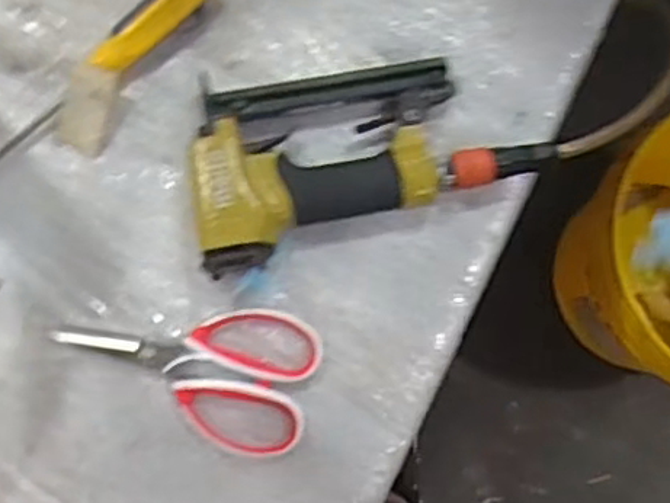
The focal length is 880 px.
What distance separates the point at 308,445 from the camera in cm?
61.1

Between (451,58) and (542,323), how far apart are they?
679 mm

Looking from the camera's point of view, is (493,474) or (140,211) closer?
(140,211)

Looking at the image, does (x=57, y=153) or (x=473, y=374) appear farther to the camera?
(x=473, y=374)

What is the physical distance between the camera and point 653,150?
1.15 meters

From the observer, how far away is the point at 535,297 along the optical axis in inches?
49.01

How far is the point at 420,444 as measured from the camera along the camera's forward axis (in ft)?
3.97

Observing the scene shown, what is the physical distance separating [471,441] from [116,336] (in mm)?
717

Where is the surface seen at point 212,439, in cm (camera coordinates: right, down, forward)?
(-8.4, 12.9, 60.7)

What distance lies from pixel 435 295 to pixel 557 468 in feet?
2.11

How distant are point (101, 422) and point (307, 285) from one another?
173 millimetres

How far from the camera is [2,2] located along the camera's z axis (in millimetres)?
655

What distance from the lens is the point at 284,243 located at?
61.3cm

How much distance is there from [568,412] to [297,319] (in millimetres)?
707

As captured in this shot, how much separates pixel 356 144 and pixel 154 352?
0.21 m

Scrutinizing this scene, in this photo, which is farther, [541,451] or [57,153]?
[541,451]

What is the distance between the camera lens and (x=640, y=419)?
1.19 m

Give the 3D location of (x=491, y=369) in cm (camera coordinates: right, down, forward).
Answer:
(22.0, 16.6, 124.0)

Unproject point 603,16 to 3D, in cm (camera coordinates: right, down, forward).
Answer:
(20.4, -17.8, 66.9)

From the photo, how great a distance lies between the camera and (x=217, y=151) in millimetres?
613

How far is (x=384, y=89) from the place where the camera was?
632 millimetres
